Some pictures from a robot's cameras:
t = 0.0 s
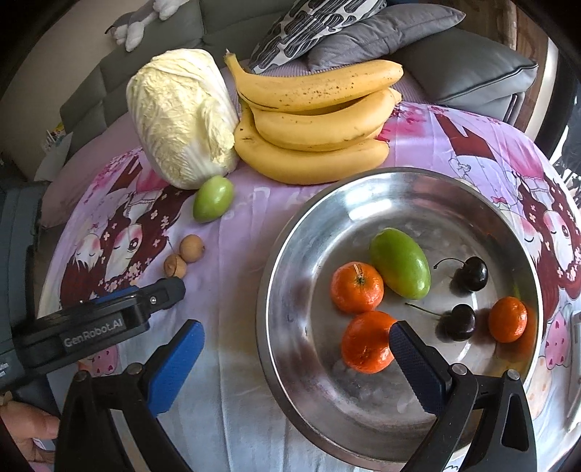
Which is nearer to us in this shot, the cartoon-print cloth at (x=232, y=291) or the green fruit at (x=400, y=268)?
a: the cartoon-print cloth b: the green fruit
b
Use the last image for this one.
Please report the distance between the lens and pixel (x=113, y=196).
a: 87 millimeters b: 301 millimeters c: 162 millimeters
b
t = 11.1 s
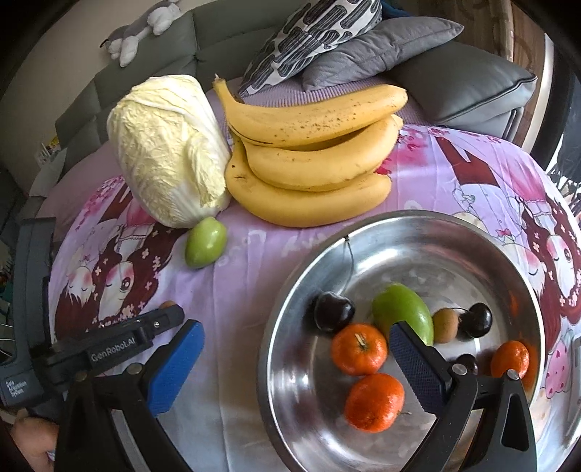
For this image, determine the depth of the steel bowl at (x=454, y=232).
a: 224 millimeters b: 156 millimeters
b
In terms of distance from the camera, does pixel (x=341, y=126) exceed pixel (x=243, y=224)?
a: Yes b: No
b
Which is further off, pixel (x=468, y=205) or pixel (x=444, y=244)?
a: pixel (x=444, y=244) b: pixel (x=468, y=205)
b
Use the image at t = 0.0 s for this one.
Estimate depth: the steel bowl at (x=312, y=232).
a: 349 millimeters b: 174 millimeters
b
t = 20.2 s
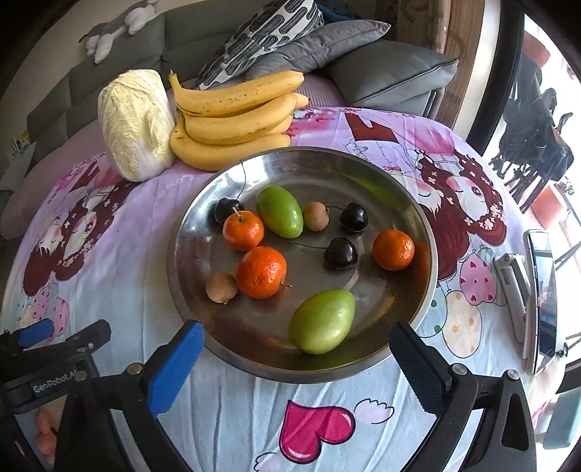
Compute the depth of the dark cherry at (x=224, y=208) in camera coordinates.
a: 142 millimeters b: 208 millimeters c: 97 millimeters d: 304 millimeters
b
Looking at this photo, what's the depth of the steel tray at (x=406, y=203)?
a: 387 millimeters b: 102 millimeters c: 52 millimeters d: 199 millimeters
d
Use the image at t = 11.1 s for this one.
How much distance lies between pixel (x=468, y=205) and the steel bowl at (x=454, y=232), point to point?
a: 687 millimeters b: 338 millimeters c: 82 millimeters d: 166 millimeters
c
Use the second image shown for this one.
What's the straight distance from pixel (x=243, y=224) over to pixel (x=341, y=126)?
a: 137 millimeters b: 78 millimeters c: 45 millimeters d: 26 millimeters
a
